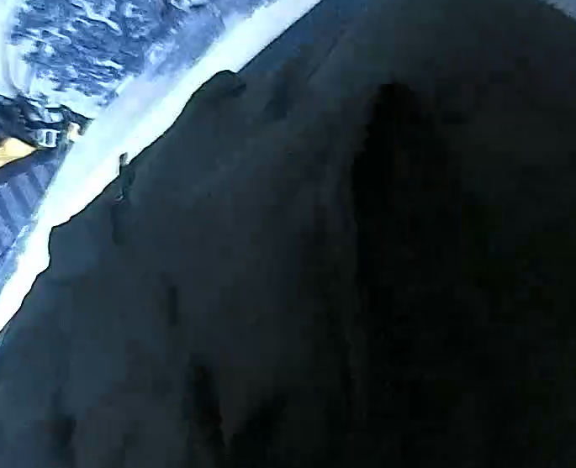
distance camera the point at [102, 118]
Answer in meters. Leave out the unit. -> 0.686
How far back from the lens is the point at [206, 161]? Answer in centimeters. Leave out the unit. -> 29.5
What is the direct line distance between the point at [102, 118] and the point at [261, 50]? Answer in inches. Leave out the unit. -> 14.3
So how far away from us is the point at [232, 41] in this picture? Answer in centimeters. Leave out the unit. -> 46.7
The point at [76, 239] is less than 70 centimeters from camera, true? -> Yes.
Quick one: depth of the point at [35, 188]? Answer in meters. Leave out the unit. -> 0.765
